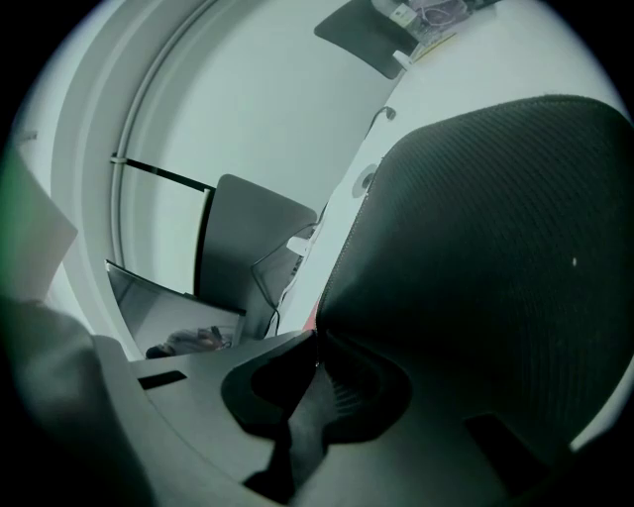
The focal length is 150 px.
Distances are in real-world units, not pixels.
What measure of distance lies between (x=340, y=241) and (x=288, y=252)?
0.166 meters

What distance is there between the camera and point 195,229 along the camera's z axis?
572mm

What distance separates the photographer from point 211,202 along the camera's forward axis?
537mm

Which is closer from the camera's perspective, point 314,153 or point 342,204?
point 342,204

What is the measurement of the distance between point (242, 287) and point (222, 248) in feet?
0.412

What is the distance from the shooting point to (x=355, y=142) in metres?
0.511

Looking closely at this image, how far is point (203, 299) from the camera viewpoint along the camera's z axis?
10.39 inches

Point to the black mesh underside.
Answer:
[484,247]

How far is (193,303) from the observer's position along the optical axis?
0.816ft

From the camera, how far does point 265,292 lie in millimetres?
415

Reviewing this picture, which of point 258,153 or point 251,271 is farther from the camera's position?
point 258,153

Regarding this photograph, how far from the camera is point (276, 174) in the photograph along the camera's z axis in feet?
1.756

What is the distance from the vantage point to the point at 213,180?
0.501 m

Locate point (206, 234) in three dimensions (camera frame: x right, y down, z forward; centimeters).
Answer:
(-26.8, -4.9, 31.2)

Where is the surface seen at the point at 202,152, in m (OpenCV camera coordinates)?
(-0.460, -0.406, 0.443)

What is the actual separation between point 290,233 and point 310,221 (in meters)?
0.054

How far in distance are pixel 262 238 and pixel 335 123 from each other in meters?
0.527

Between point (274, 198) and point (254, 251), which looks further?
point (254, 251)
